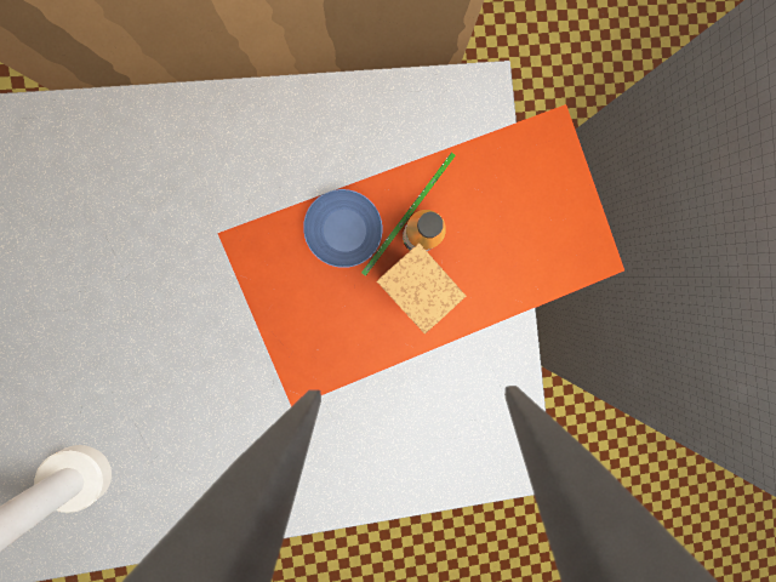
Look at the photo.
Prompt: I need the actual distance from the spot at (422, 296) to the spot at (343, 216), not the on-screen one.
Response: 259 millimetres

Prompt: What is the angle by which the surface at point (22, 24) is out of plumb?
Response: 0 degrees

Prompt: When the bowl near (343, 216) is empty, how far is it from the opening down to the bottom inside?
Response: 25 millimetres

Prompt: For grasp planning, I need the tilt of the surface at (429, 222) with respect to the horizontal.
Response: 0 degrees

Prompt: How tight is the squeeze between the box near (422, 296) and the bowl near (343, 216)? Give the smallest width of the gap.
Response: 32 millimetres

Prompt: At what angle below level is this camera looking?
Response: 88 degrees

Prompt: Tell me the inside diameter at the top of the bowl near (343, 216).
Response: 110 millimetres

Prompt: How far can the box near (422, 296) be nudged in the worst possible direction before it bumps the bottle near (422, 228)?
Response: 9 millimetres

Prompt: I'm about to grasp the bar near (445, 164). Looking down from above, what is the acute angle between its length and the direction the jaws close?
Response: 52 degrees

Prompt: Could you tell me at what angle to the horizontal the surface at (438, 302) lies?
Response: 0 degrees

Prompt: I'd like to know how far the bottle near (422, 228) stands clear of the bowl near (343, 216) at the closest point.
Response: 31 millimetres

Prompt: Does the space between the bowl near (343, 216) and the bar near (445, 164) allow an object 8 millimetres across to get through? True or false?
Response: true

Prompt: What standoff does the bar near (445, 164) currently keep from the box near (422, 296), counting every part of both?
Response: 19 millimetres

